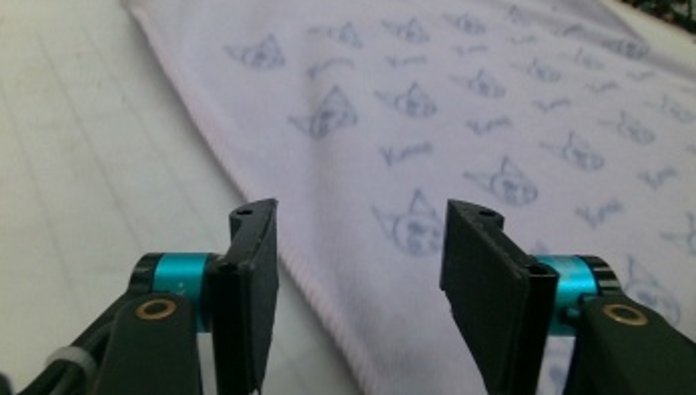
1. I need to know: is the cloth @ (496, 85) over 20 in from the camera? (Y/N)
N
2. I need to know: is the surface at (636, 217) over 20 in from the camera? (Y/N)
N
3. I need to know: is the surface at (227, 327) over 5.4 in from the camera? (Y/N)
N
4. I need to know: is the surface at (61, 105) over 11 in from the camera? (Y/N)
N
5. I need to know: is the surface at (91, 35) over 5 in from the camera? (Y/N)
Y
6. I need to know: is the surface at (590, 189) over 4 in from the camera? (Y/N)
Y
